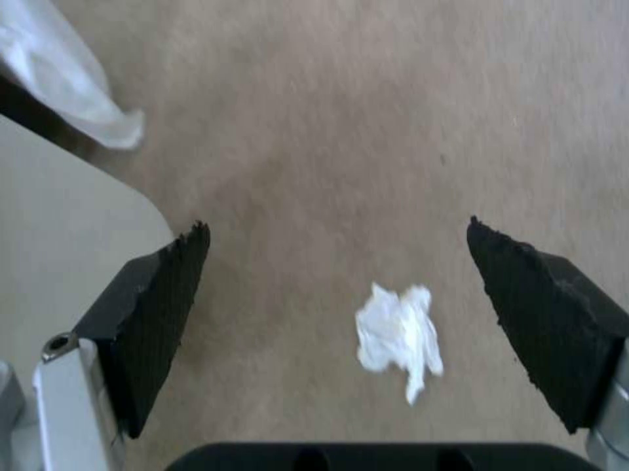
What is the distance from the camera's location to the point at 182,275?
0.341 ft

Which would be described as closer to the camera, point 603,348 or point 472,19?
point 603,348

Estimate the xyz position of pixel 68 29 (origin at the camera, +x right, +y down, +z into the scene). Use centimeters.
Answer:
(-41.0, -25.4, 52.1)

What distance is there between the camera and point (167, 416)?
1.468 ft

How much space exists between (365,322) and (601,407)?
35.1 centimetres

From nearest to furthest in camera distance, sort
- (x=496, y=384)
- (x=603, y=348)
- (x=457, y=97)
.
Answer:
1. (x=603, y=348)
2. (x=496, y=384)
3. (x=457, y=97)

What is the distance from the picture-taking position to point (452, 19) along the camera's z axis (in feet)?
1.70

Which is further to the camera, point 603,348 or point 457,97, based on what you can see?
point 457,97

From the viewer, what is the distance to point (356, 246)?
1.520ft

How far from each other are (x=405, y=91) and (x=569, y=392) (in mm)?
466

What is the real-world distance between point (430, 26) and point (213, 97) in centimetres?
38.1

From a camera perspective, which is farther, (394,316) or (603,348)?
(394,316)

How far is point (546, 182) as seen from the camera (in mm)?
415

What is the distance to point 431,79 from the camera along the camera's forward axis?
1.619ft

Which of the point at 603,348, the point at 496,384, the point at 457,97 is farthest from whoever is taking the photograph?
the point at 457,97

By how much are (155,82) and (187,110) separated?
0.317ft

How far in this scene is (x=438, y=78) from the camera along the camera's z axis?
0.49 meters

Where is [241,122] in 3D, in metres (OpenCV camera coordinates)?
(-0.129, -0.144, 0.541)

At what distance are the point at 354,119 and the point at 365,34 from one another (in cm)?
13.0

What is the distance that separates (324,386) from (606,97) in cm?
48.0

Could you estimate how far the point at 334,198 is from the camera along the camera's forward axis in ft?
1.60

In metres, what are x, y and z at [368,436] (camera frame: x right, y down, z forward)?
(0.063, 0.185, 0.388)

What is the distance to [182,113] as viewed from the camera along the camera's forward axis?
22.45 inches
